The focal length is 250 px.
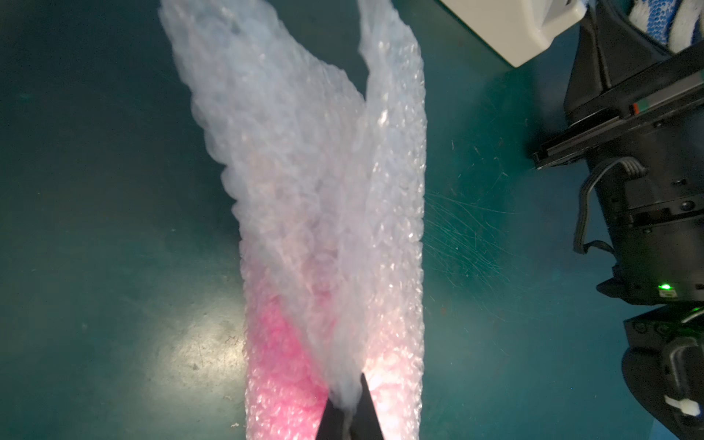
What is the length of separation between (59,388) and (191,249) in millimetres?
95

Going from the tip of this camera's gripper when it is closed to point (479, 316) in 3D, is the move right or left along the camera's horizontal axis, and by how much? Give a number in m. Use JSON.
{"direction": "right", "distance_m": 0.118}

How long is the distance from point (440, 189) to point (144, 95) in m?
0.187

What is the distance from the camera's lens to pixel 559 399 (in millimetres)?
287

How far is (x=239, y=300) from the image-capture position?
6.00 inches

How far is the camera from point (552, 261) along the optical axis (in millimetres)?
242

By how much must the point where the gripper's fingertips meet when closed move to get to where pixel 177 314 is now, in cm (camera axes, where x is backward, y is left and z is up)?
(-4.8, 10.0, 0.2)

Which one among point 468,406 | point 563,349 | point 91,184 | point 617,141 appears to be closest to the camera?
point 91,184

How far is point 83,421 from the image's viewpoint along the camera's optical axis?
137 mm

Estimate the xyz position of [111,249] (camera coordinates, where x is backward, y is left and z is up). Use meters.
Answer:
(-0.128, 0.124, -0.012)

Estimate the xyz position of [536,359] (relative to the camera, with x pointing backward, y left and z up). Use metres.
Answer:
(-0.260, -0.199, -0.133)

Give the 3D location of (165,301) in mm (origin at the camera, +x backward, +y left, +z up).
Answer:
(-140, 105, -41)

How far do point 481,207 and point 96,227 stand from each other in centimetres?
25.1

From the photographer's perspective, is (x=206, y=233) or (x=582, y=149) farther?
(x=582, y=149)

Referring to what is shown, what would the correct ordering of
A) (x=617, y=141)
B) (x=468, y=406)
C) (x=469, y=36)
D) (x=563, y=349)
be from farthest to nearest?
(x=563, y=349)
(x=468, y=406)
(x=469, y=36)
(x=617, y=141)

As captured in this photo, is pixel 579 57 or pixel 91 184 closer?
pixel 91 184

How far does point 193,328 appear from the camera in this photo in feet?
0.483

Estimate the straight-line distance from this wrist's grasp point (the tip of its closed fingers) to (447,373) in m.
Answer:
0.171

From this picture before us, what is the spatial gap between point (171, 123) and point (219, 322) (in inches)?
4.30

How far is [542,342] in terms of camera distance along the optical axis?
0.846ft

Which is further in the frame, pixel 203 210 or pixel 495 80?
pixel 495 80

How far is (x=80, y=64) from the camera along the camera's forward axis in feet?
0.374

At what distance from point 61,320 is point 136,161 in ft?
0.283

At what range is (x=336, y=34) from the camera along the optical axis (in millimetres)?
146

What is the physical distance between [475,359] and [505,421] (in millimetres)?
96

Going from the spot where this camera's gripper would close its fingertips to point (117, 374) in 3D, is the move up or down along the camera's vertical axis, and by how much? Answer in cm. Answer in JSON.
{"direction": "down", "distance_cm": 2.9}

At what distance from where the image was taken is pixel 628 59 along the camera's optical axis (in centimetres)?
14.0
